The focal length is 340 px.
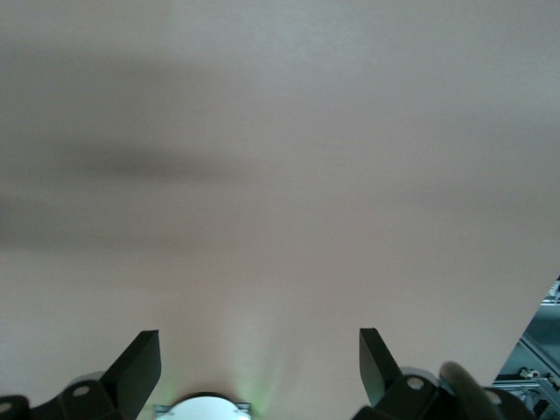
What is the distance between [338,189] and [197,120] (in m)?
0.223

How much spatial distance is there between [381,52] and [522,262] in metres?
0.495

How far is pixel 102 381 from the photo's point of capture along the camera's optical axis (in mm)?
114

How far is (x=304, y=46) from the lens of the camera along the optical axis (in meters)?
0.416

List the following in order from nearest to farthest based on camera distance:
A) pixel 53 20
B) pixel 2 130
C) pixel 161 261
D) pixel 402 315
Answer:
1. pixel 53 20
2. pixel 2 130
3. pixel 161 261
4. pixel 402 315

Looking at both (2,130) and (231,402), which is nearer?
(2,130)

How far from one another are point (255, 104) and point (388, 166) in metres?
0.218

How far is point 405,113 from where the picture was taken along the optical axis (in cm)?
47.4

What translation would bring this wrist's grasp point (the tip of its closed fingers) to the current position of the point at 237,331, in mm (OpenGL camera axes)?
(-68, -152, -434)

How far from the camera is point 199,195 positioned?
0.477 metres

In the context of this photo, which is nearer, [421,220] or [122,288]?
[122,288]

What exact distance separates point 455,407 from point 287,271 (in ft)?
1.519

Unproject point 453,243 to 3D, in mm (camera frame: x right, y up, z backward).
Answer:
(301, -57, -591)

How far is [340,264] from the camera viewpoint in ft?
1.871

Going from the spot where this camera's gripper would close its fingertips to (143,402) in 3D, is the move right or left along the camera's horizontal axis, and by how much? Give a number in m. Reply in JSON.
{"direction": "left", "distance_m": 0.042}

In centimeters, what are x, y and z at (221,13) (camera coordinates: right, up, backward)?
(-6.9, 22.8, -38.6)

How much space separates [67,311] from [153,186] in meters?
0.255

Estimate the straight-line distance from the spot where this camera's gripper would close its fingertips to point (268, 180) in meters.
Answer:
0.337

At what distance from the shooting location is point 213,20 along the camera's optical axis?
38.8 cm

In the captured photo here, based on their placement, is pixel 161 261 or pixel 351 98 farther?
pixel 161 261

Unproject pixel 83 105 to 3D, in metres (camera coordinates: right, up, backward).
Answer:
(-0.239, 0.128, -0.404)

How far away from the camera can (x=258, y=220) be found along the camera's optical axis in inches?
20.03

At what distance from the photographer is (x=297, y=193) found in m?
0.501

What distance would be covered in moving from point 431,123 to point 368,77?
4.79 inches

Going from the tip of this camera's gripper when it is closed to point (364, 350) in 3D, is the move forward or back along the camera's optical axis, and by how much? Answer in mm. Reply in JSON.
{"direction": "back", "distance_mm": 23}

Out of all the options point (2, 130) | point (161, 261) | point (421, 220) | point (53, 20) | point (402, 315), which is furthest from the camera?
point (402, 315)

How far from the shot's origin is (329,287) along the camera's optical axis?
0.587 meters
